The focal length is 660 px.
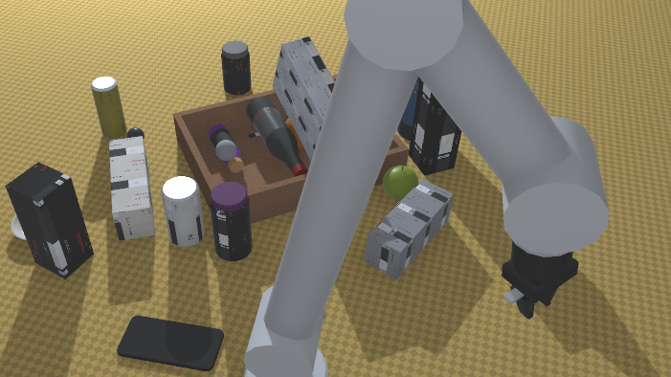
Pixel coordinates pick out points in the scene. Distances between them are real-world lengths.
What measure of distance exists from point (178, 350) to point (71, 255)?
0.27 m

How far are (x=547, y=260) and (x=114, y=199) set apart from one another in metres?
0.79

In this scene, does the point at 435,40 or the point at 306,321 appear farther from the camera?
the point at 306,321

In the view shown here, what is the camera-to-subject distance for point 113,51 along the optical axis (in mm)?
1702

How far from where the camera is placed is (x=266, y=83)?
5.309 ft

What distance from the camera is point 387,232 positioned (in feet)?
3.83

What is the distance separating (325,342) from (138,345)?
29.9cm

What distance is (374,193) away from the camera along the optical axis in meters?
1.34

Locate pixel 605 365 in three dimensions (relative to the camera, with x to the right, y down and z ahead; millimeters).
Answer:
(427, 279, 1075)

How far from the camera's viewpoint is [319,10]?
190.3 cm

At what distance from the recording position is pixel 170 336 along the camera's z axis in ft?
3.50

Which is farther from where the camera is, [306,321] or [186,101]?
[186,101]

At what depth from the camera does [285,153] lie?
1.31 metres

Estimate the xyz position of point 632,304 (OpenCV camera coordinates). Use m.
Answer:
(0.509, 0.199, 1.166)

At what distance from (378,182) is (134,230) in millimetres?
488

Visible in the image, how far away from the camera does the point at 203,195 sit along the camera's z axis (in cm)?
131.6
